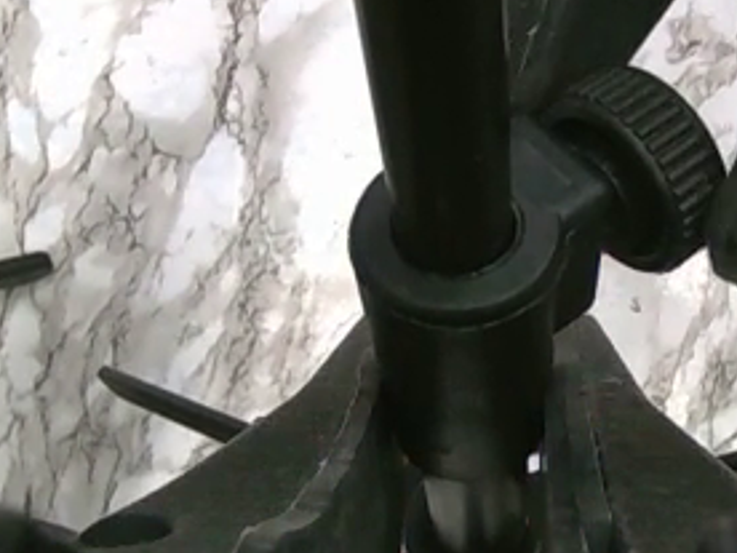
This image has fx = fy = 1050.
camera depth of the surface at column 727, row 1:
48.8cm
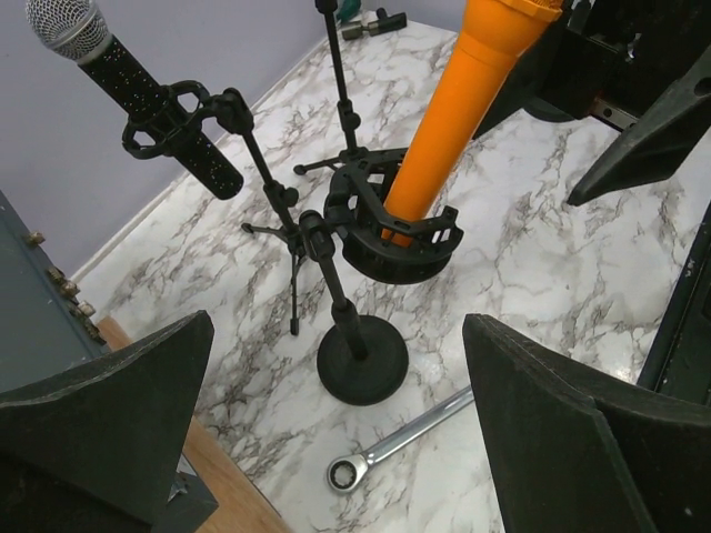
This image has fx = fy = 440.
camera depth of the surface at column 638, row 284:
52.9cm
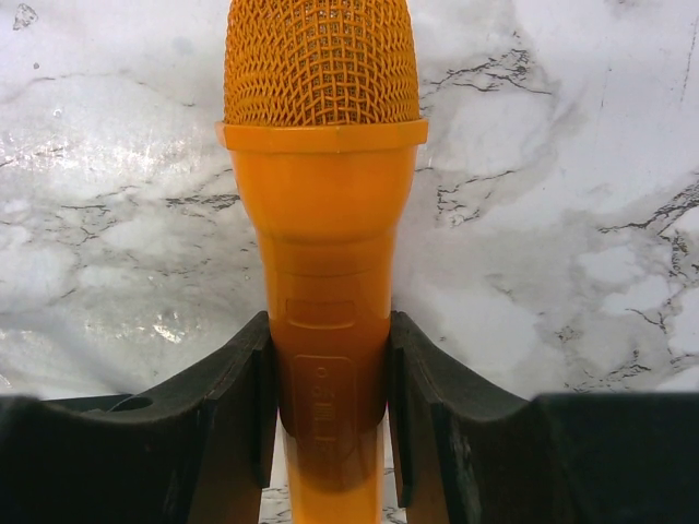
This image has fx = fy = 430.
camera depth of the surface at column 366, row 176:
9.1cm
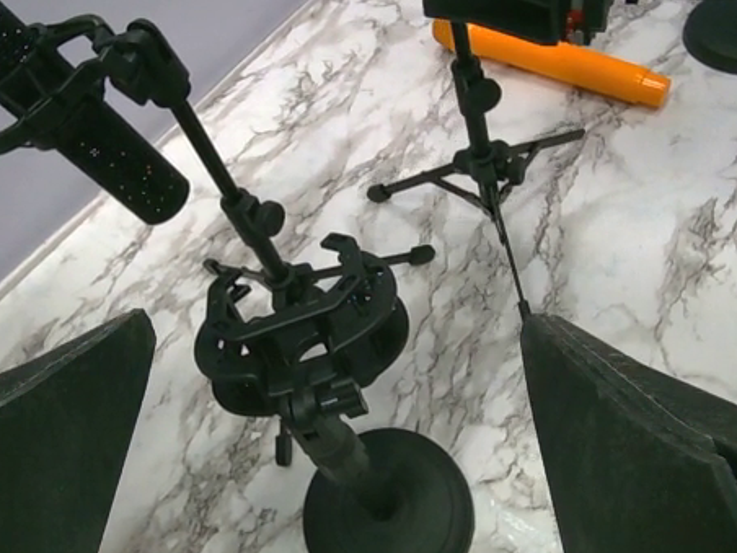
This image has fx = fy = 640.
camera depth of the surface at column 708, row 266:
46.6cm
